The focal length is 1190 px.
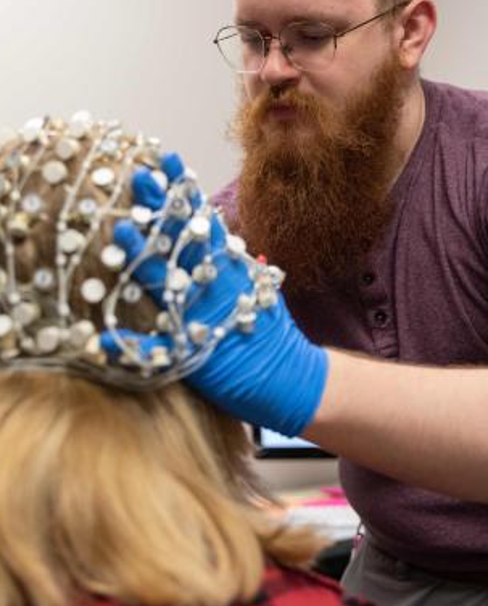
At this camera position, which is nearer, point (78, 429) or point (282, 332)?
point (78, 429)

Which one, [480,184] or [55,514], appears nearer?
[55,514]

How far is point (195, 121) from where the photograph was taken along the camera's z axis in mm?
2722

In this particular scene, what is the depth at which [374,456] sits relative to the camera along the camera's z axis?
3.59 feet

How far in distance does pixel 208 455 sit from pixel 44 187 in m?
0.24

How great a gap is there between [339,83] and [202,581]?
2.51 feet

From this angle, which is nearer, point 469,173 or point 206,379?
point 206,379

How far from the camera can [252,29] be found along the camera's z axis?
1.42 metres

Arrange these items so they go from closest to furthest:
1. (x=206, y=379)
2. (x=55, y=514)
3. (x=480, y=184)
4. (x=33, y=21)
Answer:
(x=55, y=514), (x=206, y=379), (x=480, y=184), (x=33, y=21)

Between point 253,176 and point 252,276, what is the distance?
0.49 m

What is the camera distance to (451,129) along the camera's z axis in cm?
143

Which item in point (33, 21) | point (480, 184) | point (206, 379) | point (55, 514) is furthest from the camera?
point (33, 21)

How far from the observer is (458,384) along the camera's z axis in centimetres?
111

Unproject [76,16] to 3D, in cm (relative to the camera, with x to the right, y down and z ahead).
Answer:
(-37, -62, 257)

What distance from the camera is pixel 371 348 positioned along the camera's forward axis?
1433 millimetres

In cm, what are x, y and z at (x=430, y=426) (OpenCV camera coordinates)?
(17, 11, 108)

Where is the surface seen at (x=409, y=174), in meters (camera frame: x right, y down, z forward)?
(0.20, -0.15, 1.43)

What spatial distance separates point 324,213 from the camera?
55.9 inches

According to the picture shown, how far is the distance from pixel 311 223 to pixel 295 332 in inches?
15.9

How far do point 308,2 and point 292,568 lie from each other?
2.34ft

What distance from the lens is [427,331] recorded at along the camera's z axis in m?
1.40

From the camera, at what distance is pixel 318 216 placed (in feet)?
4.70

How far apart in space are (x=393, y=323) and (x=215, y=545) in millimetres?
620
